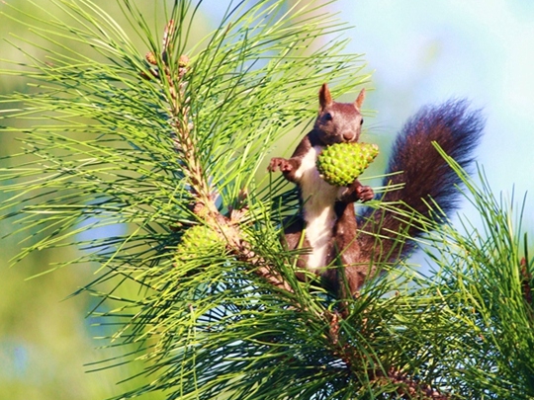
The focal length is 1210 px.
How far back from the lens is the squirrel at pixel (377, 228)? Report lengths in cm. Around 126.7cm.
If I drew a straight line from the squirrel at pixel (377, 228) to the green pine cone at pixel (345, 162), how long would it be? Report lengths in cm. The distance is about 27.7cm.
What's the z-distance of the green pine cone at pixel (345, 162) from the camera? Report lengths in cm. Estimated at 99.7cm.
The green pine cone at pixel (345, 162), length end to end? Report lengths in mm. Roughly 52mm at its longest.
